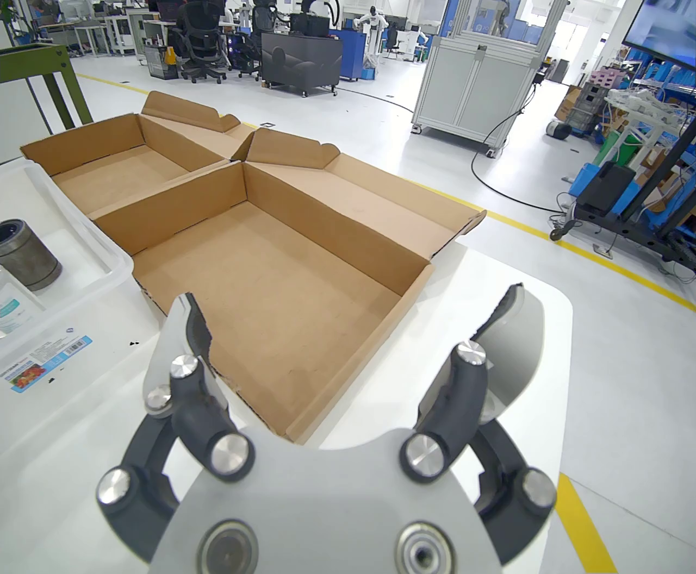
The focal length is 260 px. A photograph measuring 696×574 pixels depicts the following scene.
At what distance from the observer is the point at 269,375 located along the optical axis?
24.8 cm

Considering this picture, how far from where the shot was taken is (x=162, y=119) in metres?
0.519

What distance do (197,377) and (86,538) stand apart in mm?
223

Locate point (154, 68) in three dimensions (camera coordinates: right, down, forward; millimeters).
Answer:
(-2644, -2999, 3476)

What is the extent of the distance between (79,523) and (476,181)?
8.106 ft

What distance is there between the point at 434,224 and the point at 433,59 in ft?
9.319

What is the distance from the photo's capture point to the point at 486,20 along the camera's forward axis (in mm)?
2146

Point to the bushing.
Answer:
(28, 250)

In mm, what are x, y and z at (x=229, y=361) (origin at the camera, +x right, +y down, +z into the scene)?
(-109, 83, 254)

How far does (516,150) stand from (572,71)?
3366 mm

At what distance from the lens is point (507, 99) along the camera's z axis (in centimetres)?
213.6

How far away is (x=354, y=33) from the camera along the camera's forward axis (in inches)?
146.23

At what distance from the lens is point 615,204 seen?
4.971ft

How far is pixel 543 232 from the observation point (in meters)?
1.639

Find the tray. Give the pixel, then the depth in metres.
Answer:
(90,234), 0.240 metres

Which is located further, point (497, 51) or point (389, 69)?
point (389, 69)

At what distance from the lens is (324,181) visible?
0.451m

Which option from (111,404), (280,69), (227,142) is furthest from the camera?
(280,69)

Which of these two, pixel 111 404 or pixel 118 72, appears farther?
pixel 118 72
